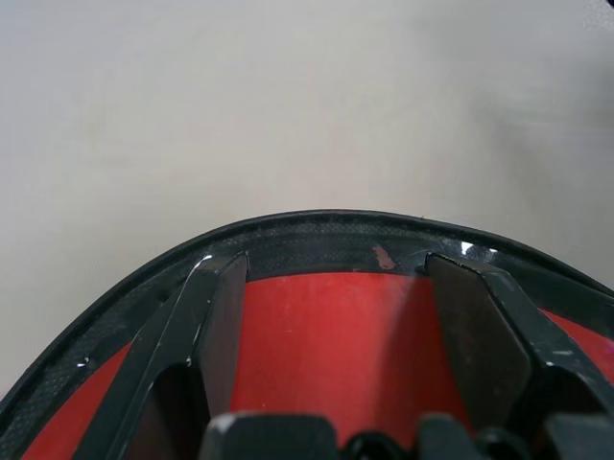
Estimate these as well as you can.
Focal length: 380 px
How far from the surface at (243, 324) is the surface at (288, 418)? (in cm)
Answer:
They're about 4.8 centimeters apart.
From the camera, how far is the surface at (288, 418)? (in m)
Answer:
It's roughly 0.057 meters from the lens.
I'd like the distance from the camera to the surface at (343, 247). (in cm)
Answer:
The camera is 11.6 centimeters from the surface at (343, 247).
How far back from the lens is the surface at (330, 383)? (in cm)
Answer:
I'd estimate 9.4 centimeters.
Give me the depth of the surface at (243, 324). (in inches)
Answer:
Depth: 4.0 inches.
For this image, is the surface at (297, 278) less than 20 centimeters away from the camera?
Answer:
yep
